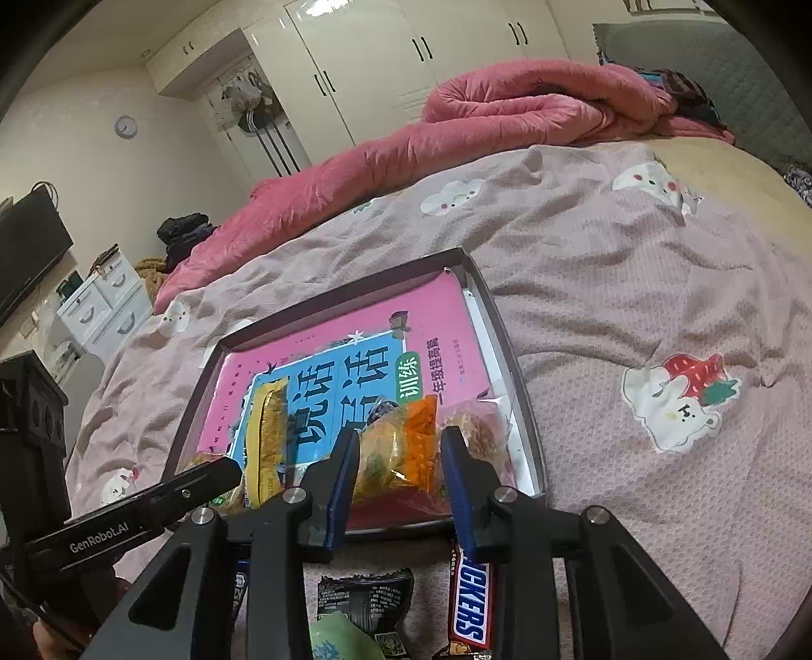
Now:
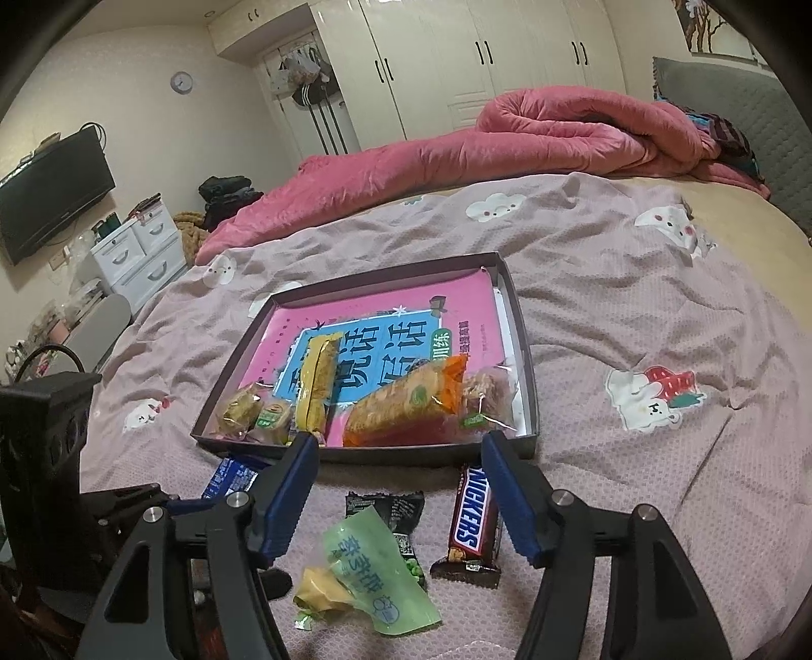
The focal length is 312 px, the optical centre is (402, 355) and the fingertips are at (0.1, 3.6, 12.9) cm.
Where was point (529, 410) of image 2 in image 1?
[530, 449]
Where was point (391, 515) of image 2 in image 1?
[369, 612]
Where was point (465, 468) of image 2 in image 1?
[456, 542]
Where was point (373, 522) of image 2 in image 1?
[346, 627]
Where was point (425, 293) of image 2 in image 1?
[383, 311]
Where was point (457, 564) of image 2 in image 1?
[460, 656]
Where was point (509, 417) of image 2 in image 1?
[505, 466]
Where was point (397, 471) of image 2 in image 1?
[373, 548]
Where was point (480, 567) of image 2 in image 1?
[489, 658]
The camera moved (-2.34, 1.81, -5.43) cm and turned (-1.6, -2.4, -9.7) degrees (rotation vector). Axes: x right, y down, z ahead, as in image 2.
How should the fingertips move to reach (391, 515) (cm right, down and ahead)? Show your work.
In image 1: (369, 612)
Lens distortion: too large to triangulate
Depth ≈ 16.6 cm
Right of the camera ≈ -0.7 cm
Down from the camera ≈ 9.4 cm
Offset = (right, down, depth) - fingertips = (-0.7, 9.4, 16.6) - (0.1, 3.6, 12.9) = (-0.8, 5.8, 3.7) cm
Between the fingers? no
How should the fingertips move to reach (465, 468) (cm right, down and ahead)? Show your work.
In image 1: (456, 542)
Lens distortion: too large to triangulate
Depth ≈ 18.5 cm
Right of the camera ≈ 4.0 cm
Down from the camera ≈ 7.2 cm
Offset = (right, down, depth) - fingertips = (4.0, 7.2, 18.5) - (0.1, 3.6, 12.9) = (3.9, 3.6, 5.6) cm
Between the fingers? no
